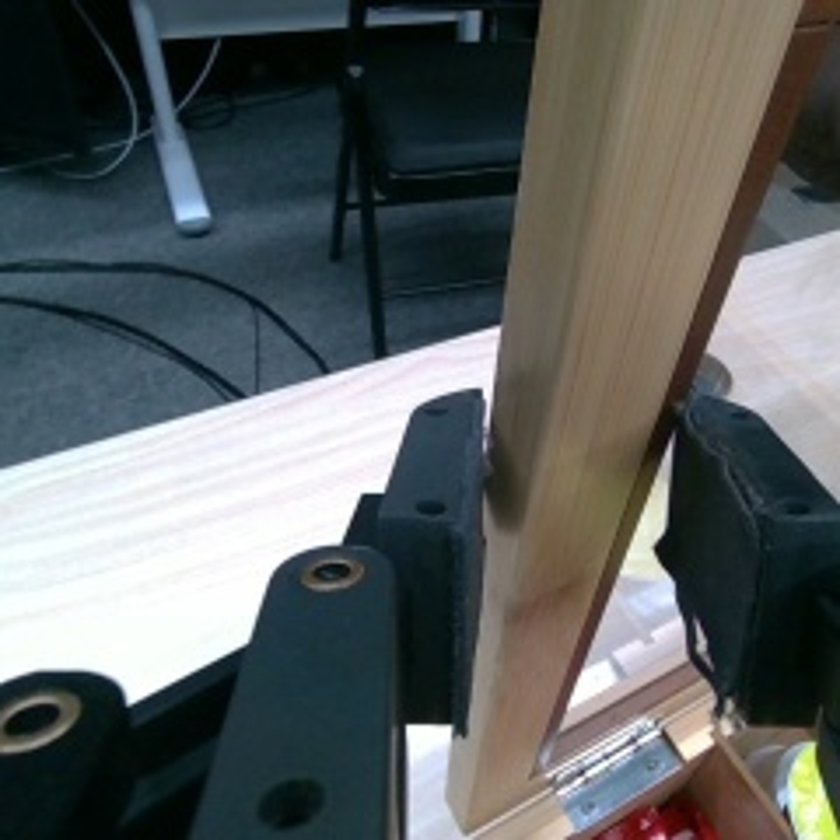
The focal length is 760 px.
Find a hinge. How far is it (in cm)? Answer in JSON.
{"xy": [635, 761], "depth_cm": 22.1}
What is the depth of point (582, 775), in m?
0.216
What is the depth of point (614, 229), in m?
0.075
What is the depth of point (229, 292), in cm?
145.7
